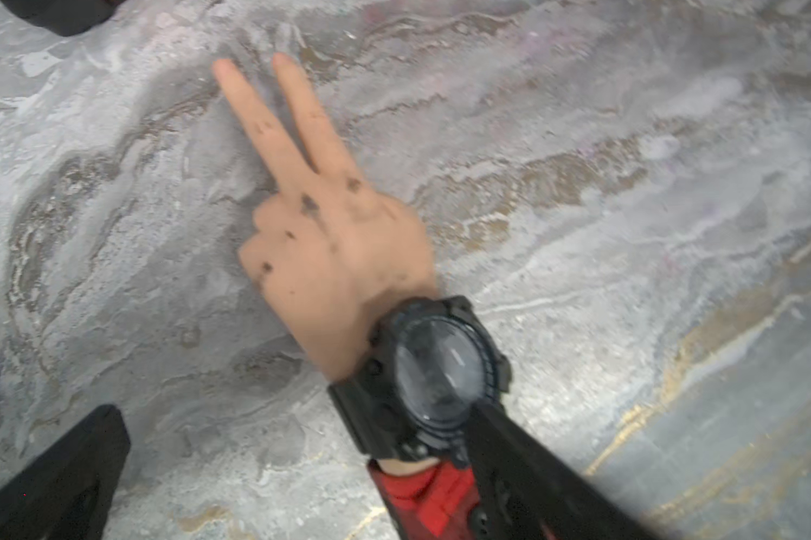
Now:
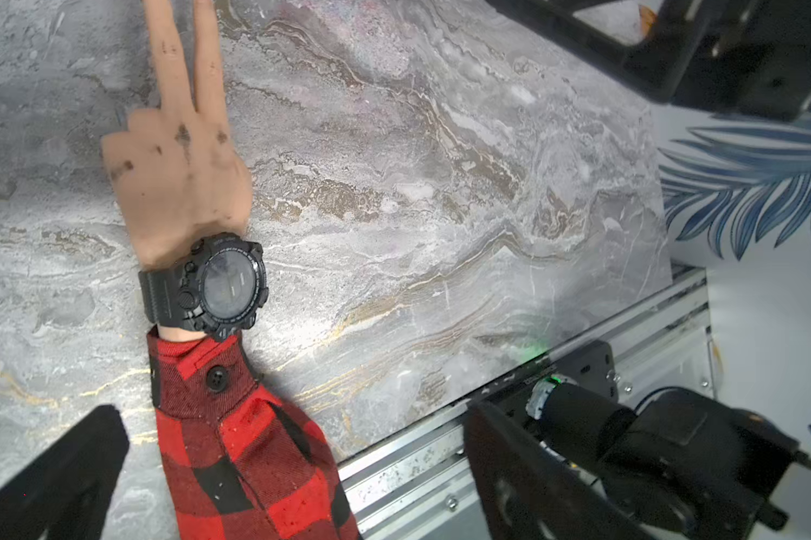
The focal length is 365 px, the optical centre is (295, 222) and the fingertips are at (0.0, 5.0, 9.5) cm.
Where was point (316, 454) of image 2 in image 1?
out of view
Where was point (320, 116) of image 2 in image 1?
[473, 93]
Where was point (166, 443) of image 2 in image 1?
out of view
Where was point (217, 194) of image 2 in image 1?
[375, 253]
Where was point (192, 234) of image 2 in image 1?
[364, 318]
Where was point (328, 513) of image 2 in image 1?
out of view
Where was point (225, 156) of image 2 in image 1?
[367, 203]
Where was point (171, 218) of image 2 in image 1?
[333, 307]
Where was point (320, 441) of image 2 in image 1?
out of view
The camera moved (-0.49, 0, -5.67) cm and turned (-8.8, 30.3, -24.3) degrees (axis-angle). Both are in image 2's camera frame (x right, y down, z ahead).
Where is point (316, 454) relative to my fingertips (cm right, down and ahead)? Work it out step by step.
In image 1: out of view, so can't triangulate
Estimated depth: about 22.8 cm
Right of the camera: about 1.3 cm
Down from the camera: about 13.6 cm
From the fingertips = (right, down, depth) - fingertips = (1.3, 13.6, 22.8) - (0.0, 5.0, 9.5) = (1.3, 8.6, 13.3) cm
Between the fingers? no
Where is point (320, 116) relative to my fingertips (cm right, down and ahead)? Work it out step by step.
In image 1: (473, 93)
Lens distortion: small
With the camera's turn undone = (473, 93) rotated by (8.8, -30.3, 24.3) degrees = (320, 90)
Disparity in y = 90 - 116 = -26 px
Pixels from centre = 90 - 222 = -132 px
Depth = (focal length * move down - pixels from centre * move ahead) / disparity = (365 * 0 - (-132) * (-5.67)) / (-26) = (0 - 748.44) / (-26) = -748.44 / (-26) = 28.8 cm
Right of the camera: about 1.9 cm
Down from the camera: about -7.9 cm
From the fingertips = (right, down, depth) - fingertips = (1.9, -7.9, 28.8) - (0.0, 5.0, 9.5) = (1.9, -12.9, 19.3) cm
Between the fingers? no
